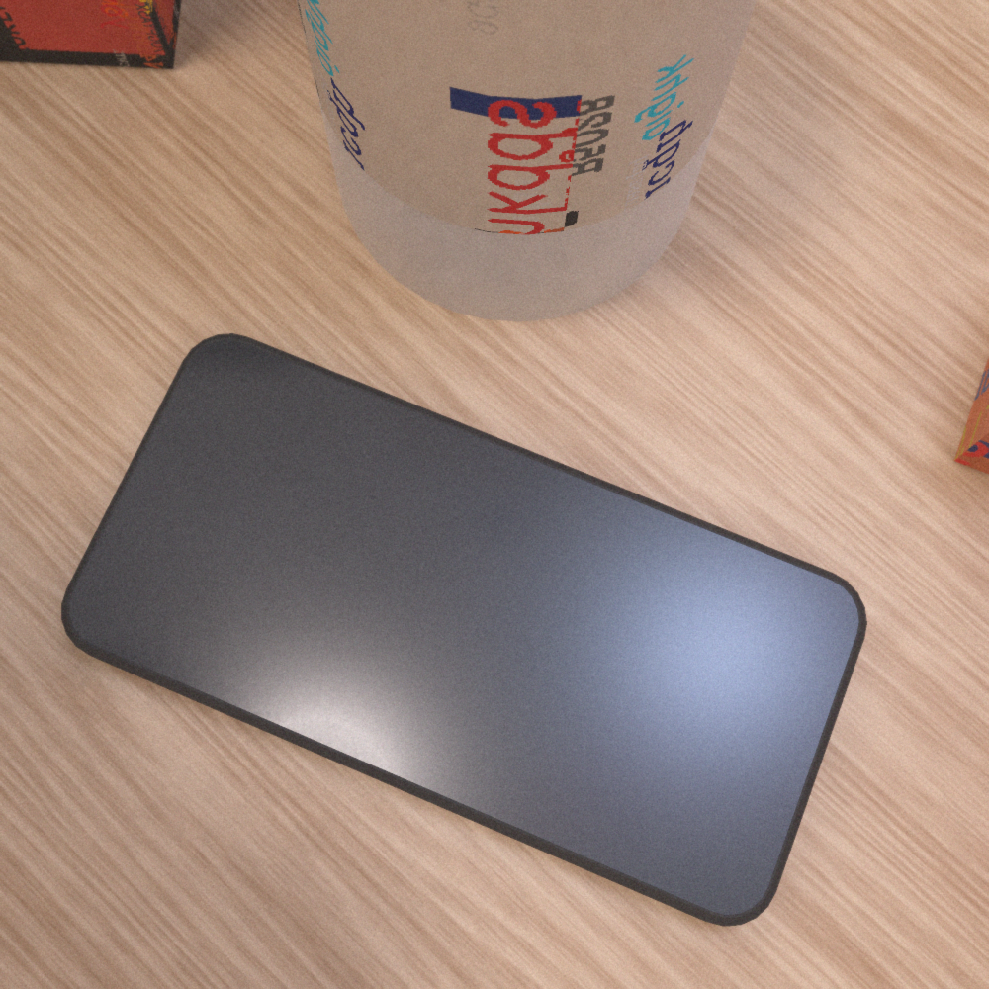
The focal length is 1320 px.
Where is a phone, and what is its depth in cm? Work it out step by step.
Pixel: (473, 625)
Edges: (127, 472), (818, 768)
Size in the image = sqrt((818 - 127)^2 + (768 - 472)^2) = 752 px
Physical size: about 14.0 cm
Depth = focal length * physical size / size in the image = 1320 * 14.0 / 752 = 24.6 cm
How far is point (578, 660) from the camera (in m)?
0.243
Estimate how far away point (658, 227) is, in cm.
25.2
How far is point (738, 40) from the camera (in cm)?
20.7
